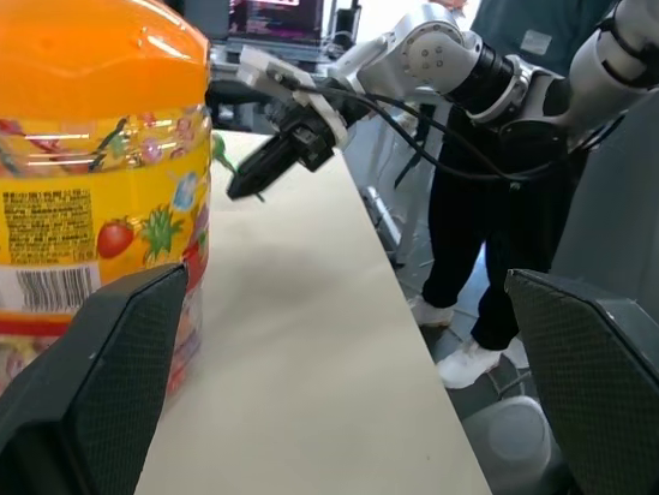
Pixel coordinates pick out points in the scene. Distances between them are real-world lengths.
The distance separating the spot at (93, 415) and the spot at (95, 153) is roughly 12.9 centimeters.
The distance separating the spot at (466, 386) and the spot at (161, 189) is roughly 126.2 centimeters.
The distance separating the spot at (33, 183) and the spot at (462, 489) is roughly 24.3 centimeters.
